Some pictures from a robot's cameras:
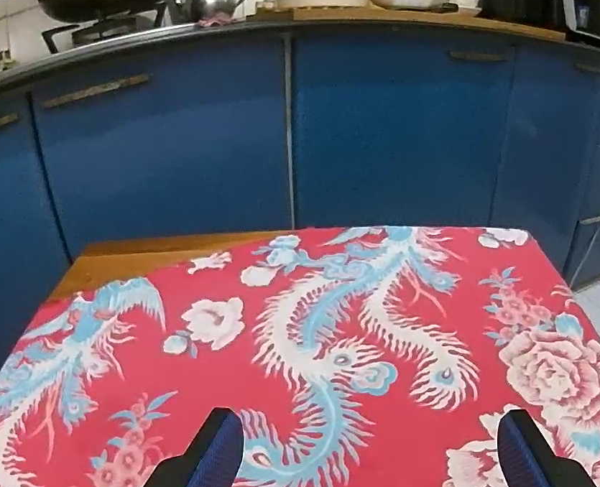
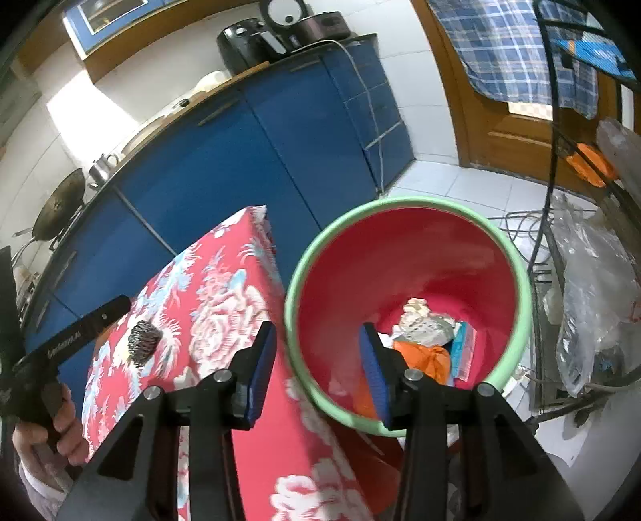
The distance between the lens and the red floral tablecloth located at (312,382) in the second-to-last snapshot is 32.1 cm.
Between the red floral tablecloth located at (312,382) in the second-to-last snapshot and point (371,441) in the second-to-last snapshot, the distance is 6.9 cm.
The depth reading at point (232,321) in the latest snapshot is 24.8 cm.
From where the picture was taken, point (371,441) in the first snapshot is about 26.9 cm away.
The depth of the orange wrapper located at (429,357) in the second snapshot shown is 30.3 cm.
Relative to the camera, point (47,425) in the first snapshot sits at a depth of 29.7 cm.
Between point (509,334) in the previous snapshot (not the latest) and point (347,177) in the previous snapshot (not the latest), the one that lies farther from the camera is point (347,177) in the previous snapshot (not the latest).
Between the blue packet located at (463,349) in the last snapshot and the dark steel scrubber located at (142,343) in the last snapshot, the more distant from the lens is the blue packet.
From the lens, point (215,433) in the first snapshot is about 10.0 cm away.
